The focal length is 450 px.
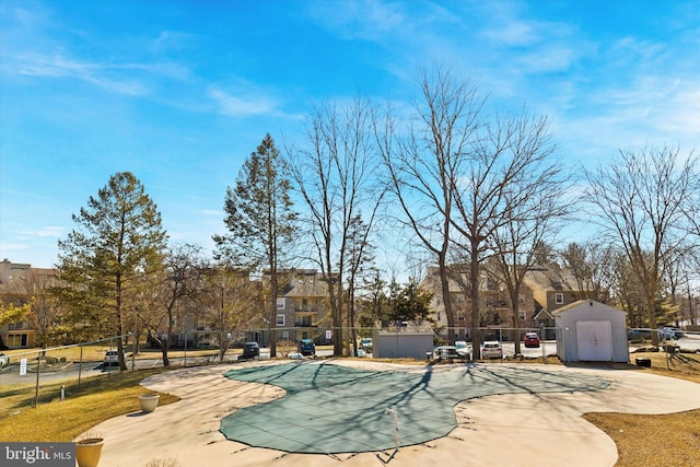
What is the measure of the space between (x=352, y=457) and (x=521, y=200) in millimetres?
18367

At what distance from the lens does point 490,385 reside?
1477cm

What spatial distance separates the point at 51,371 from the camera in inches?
614

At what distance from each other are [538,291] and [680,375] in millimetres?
47595

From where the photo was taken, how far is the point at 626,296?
5131cm

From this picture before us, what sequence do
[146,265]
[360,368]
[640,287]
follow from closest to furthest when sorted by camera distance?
[360,368], [146,265], [640,287]

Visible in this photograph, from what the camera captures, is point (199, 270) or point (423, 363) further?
point (199, 270)

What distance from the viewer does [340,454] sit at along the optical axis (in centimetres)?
794

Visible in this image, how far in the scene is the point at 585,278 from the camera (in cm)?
5184

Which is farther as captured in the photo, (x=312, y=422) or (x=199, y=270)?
(x=199, y=270)

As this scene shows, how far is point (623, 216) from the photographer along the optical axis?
98.9 ft

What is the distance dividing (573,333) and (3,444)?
22.8m

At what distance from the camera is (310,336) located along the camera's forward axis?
171 ft

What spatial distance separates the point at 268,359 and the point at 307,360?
2.27m

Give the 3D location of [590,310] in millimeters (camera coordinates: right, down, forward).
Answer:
(11913, 3799, 22500)

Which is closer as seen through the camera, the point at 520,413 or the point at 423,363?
the point at 520,413

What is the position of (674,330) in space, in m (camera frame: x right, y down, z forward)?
(38.82, 11.65, 54.28)

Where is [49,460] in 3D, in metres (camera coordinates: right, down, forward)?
(-4.17, 3.16, 6.30)

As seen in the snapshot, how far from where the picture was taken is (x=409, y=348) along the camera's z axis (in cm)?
2759

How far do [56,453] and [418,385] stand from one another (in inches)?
426

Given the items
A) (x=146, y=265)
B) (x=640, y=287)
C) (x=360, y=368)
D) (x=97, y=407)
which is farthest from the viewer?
(x=640, y=287)

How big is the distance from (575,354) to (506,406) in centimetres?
1296

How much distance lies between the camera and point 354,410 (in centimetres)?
1130
